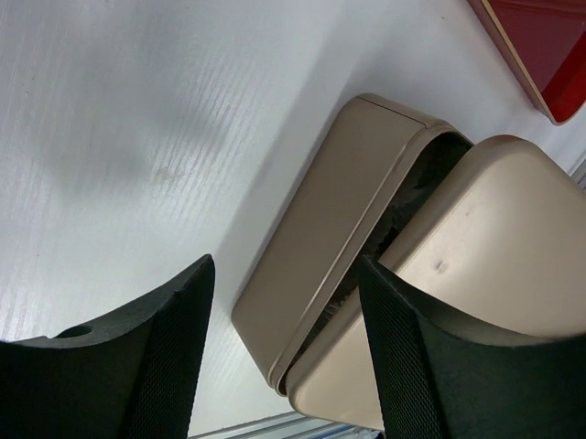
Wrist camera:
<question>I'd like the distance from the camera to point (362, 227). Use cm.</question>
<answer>The depth is 17.3 cm.</answer>
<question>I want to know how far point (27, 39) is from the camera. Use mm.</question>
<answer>Roughly 117 mm.</answer>
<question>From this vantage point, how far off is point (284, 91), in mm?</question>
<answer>The camera is 177 mm from point (284, 91).</answer>
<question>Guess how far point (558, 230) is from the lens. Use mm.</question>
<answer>Somewhere near 182 mm.</answer>
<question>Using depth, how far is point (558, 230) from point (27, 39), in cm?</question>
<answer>24.2 cm</answer>
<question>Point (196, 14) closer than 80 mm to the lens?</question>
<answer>No</answer>
